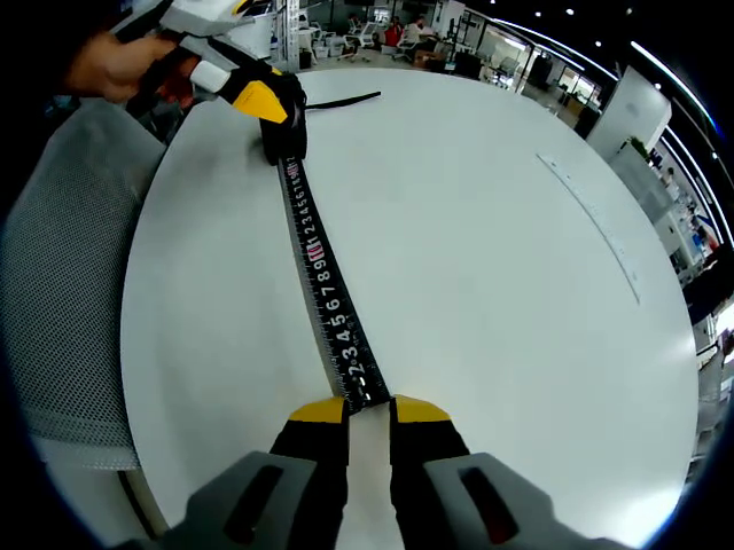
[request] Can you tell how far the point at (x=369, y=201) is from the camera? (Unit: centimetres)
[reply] Its depth is about 19.5 cm.
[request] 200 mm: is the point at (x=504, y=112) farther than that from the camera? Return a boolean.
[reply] True
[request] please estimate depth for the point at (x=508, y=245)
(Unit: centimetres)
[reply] Depth: 18.9 cm.
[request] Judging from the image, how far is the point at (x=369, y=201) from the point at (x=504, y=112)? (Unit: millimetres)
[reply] Approximately 474 mm.
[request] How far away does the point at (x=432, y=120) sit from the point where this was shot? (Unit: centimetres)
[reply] It's about 28.9 cm away.
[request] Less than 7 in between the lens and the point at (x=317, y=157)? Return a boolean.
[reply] False
